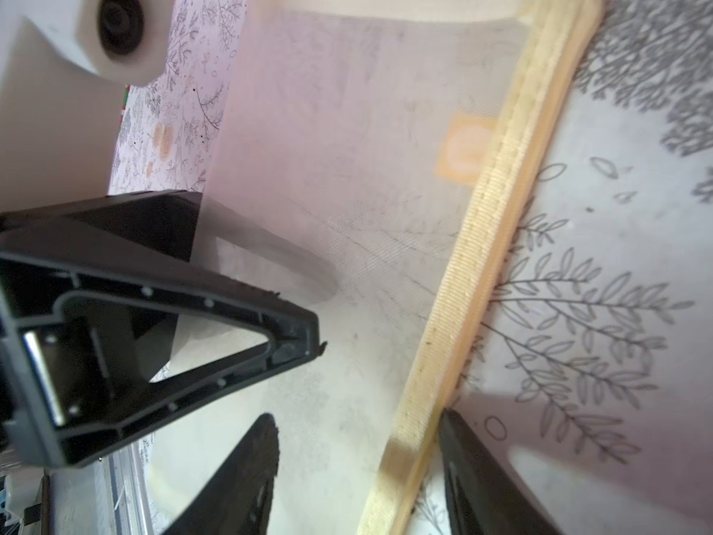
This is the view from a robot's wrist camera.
Distance of pixel (x=649, y=37) from the lens, in cm? Number only. Answer: 7.6
Please tell me the depth of pixel (x=381, y=386) as seen from the camera. In cm, please. Number only. Answer: 12.0
Is pixel (x=688, y=364) at less than 4 cm from the camera? (yes/no) Answer: no
